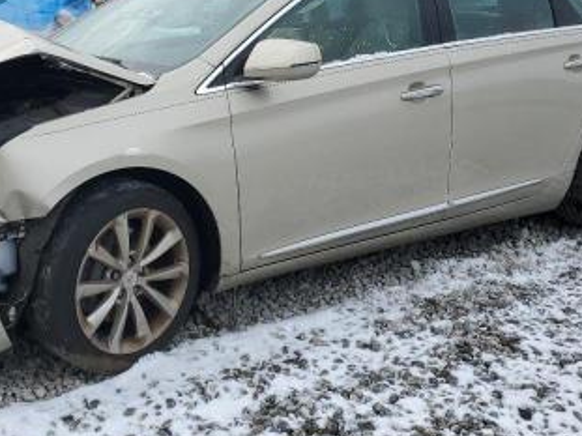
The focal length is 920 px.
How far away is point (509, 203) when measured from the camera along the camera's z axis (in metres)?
4.77

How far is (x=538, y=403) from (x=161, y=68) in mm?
1950

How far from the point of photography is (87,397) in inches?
134

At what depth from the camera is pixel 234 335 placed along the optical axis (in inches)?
154

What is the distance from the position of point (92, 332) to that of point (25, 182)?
629 mm

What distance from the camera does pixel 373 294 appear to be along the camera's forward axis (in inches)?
173

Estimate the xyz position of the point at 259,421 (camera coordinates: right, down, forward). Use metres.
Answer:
(-0.11, 0.71, 3.26)

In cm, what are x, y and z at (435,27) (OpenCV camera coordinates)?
(69, -92, 445)

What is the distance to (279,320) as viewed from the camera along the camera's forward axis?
409 cm

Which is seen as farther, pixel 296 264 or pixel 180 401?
pixel 296 264

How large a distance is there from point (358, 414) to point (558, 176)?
2.17 meters

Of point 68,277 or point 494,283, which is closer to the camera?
point 68,277

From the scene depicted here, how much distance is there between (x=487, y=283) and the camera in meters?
4.51

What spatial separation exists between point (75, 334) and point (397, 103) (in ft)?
5.88

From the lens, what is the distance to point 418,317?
4134mm

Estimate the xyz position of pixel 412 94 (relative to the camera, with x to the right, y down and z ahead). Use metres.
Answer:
(0.55, -0.57, 4.25)

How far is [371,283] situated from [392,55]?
1.10 m

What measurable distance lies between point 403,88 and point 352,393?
148 centimetres

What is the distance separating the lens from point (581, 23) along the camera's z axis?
16.4ft

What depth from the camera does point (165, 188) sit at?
3604 millimetres

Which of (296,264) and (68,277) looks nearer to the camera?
(68,277)
